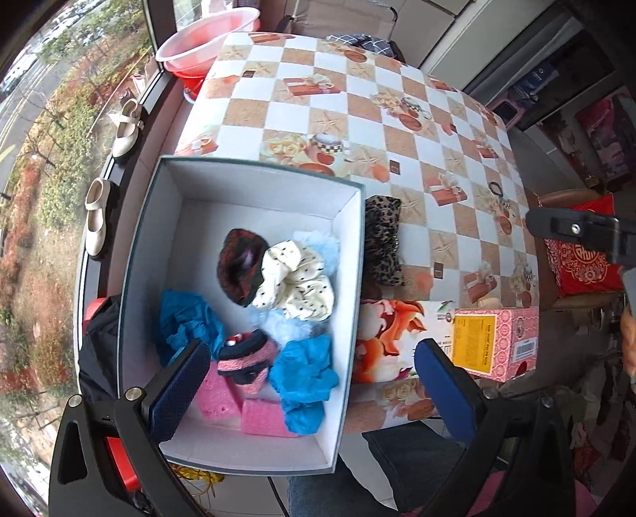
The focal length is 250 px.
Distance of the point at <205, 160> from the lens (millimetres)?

It's about 193 millimetres away.

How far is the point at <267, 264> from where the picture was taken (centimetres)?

It's roughly 20.7 centimetres from the lens.

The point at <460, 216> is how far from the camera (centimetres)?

36.3 centimetres from the camera.

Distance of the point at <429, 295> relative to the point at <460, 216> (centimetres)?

Just about 16.1 centimetres.

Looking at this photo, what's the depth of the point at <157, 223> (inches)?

I'd estimate 8.2 inches.

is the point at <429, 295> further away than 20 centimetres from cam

Yes

